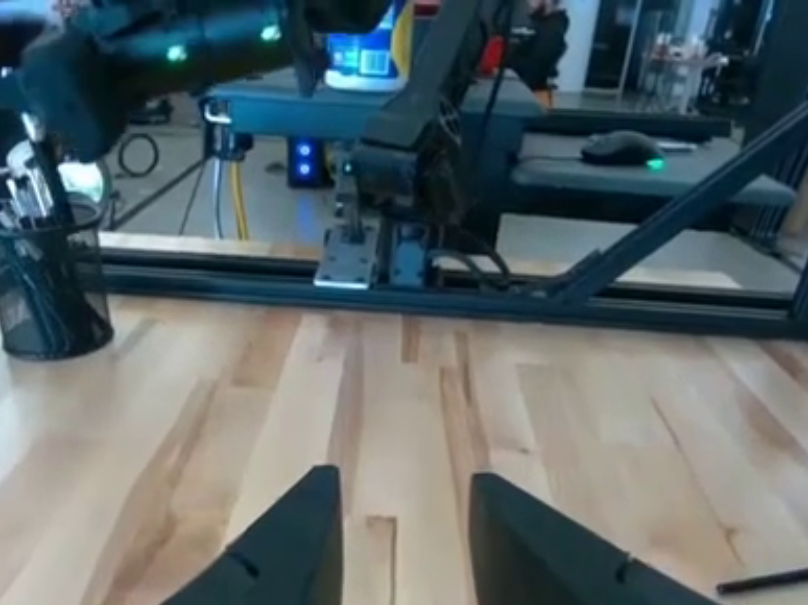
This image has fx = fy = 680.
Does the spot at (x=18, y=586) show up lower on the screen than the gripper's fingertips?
Yes.
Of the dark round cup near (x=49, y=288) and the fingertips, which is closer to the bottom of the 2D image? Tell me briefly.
The fingertips are closer to the bottom edge than the dark round cup near (x=49, y=288).
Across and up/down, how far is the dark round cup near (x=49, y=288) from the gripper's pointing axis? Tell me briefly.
You'd move 229 millimetres left and 47 millimetres down.
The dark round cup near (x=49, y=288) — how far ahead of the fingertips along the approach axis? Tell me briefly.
Close to 379 millimetres.
